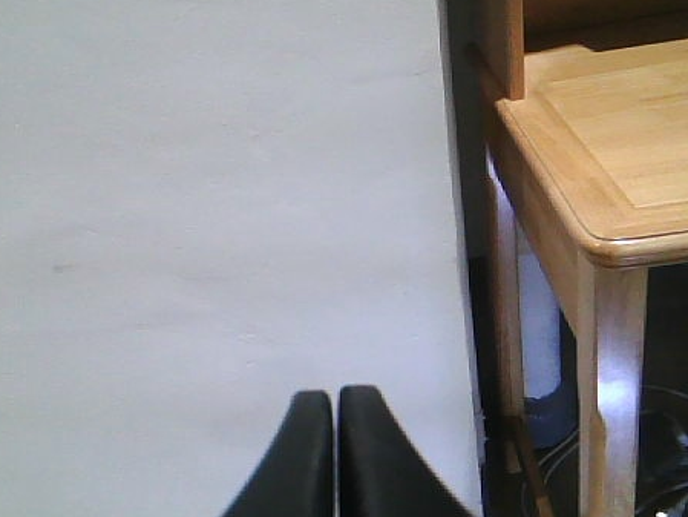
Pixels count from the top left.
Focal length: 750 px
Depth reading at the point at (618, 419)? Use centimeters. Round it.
63cm

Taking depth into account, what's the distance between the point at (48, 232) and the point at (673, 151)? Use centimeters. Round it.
64cm

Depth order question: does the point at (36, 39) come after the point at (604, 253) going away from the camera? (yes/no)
Yes

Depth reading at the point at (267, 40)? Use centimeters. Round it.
74cm

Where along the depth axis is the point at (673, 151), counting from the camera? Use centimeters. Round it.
62cm

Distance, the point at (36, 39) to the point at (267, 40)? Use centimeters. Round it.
22cm

